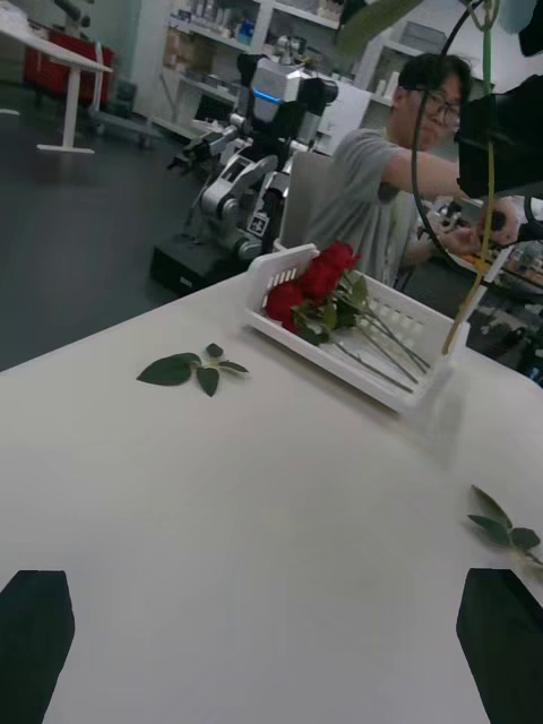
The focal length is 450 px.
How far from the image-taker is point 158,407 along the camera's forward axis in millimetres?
543

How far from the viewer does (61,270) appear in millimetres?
2352

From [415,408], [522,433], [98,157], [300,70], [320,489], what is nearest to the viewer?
[320,489]

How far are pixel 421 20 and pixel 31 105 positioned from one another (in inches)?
170.17

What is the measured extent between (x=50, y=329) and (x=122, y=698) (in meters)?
1.87

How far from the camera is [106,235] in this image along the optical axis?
291.9 centimetres

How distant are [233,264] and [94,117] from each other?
11.637 feet

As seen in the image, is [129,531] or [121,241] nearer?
[129,531]

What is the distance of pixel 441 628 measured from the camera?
418mm

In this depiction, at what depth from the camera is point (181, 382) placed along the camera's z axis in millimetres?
596

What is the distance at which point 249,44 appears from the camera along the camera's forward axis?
15.928ft

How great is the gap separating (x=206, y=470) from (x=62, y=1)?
17.176 ft

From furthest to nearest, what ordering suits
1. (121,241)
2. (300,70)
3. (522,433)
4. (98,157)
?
(98,157), (121,241), (300,70), (522,433)

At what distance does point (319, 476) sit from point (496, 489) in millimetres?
290

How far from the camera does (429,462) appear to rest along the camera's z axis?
638mm

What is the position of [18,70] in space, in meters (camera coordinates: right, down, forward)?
(-2.487, -2.904, 4.359)

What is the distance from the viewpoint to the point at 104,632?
1.055ft

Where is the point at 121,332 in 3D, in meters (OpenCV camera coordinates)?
(-0.215, -0.044, 0.649)

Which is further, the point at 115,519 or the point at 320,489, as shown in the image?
the point at 320,489

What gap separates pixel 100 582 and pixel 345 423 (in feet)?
1.30

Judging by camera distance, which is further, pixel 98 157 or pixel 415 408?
pixel 98 157

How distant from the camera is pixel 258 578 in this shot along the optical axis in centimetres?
39.8

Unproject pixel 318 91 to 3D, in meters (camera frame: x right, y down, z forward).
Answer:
(0.234, -1.289, 2.087)
